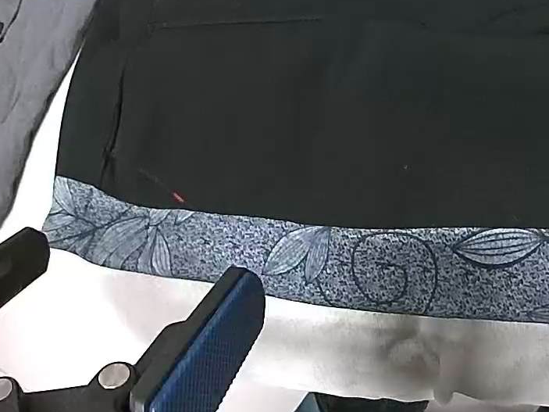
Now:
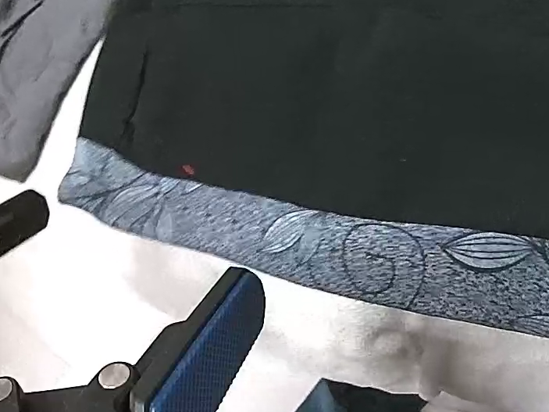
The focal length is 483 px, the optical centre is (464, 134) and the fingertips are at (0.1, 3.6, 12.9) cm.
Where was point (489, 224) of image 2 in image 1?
[496, 221]
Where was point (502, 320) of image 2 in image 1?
[520, 313]
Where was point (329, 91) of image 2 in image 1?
[319, 104]
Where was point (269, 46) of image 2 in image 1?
[250, 64]
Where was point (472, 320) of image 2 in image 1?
[489, 318]
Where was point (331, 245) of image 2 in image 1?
[339, 260]
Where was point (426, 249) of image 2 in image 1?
[437, 252]
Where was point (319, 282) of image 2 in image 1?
[330, 298]
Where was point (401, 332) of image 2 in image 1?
[415, 339]
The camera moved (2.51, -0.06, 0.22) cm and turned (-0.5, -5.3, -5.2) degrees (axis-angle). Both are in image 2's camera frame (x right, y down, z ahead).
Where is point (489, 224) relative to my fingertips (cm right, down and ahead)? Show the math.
Match in image 1: (496, 221)
Lens distortion: small
Corrected for the turn = (496, 221) rotated by (0.5, 5.3, 5.2) degrees = (533, 222)
Shift in x = 533 - 489 = 44 px
Pixels from centre = 533 - 464 = 69 px
Depth = (focal length * move right - pixels from centre * move ahead) / shift = (483 * 2.51 - 69 * 0.22) / 44 = (1212.33 - 15.18) / 44 = 1197.15 / 44 = 27.2 cm
Right of the camera = (x - centre x) * depth / focal length = (489 - 464) * 27.2 / 483 = 1.4 cm
Down from the camera = (y - centre y) * depth / focal length = (224 - 134) * 27.2 / 483 = 5.1 cm
From the fingertips = (right, down, depth) - fingertips = (1.4, 5.1, 27.2) - (0.1, 3.6, 12.9) = (1.3, 1.5, 14.3) cm
Would closing now pinch that exact spot? no
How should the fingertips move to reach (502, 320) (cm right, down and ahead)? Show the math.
Match in image 1: (520, 313)
Lens distortion: small
Corrected for the turn = (520, 313) rotated by (0.5, 5.3, 5.2) degrees = (549, 317)
Shift in x = 549 - 502 = 47 px
Pixels from centre = 549 - 464 = 85 px
Depth = (focal length * move right - pixels from centre * move ahead) / shift = (483 * 2.51 - 85 * 0.22) / 47 = (1212.33 - 18.7) / 47 = 1193.63 / 47 = 25.4 cm
Right of the camera ≈ 2.1 cm
Down from the camera ≈ 10.2 cm
From the fingertips = (right, down, depth) - fingertips = (2.1, 10.2, 25.4) - (0.1, 3.6, 12.9) = (2.0, 6.6, 12.5) cm
Would closing now pinch that exact spot? no
